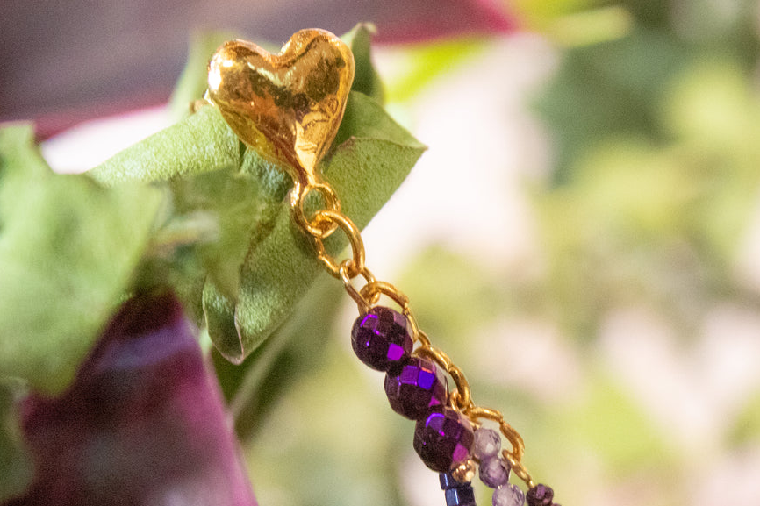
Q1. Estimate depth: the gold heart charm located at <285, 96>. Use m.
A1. 0.082 m

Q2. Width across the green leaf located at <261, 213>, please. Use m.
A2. 0.017 m

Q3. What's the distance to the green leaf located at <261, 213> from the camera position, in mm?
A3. 83 mm

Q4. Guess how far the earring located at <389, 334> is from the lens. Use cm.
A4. 9.1 cm

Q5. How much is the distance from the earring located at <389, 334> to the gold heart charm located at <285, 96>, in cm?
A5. 1.8 cm

